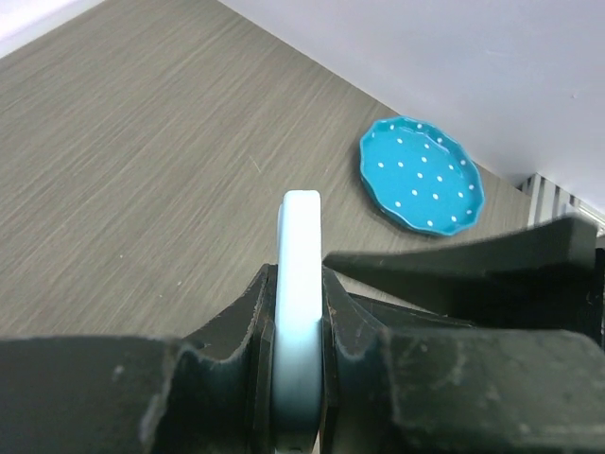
**What distance is the point at (130, 187) from the camera at?**
40.8 cm

**In this picture, how far from the camera is the point at (57, 113)?**
42.3 cm

**Length of the straight line joining the point at (257, 107) and the point at (101, 134)?**
20.1 cm

**Find the depth of the point at (393, 18).**
54.0 cm

**How far does the point at (57, 113) sit from the point at (130, 187)?**
12.9 cm

**For this image, determine the depth of the point at (257, 107).**
51.6 cm

**Range to the point at (405, 269)?**
17.5 cm

**How far does the camera sit from the point at (191, 145)?**
45.6 cm

